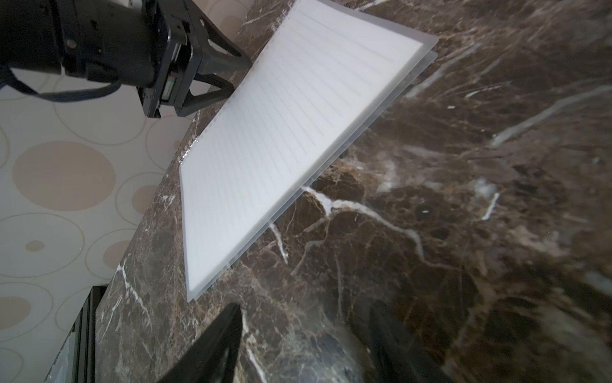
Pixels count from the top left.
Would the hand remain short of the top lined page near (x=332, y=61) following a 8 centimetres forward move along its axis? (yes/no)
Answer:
yes
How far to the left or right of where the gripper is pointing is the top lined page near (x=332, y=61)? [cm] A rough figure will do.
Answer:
I'd say 2 centimetres to the right.
